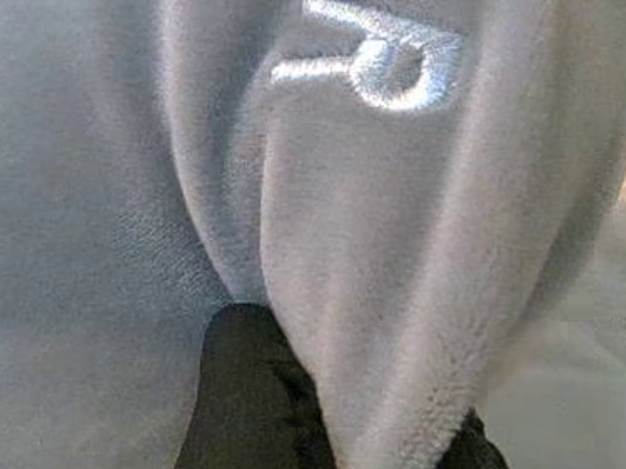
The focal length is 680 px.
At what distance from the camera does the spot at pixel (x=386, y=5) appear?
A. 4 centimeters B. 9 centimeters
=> B.
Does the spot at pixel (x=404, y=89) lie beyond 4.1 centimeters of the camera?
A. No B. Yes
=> B.
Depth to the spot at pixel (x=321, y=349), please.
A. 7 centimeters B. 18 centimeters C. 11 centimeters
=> A.
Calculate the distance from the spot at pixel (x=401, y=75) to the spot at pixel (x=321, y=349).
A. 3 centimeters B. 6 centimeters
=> A.
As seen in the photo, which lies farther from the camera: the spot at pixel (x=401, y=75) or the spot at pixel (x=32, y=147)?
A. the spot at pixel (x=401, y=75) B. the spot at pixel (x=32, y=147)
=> B.
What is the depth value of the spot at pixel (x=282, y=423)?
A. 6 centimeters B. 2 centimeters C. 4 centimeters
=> A.
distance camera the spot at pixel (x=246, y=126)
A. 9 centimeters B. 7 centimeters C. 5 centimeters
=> A.
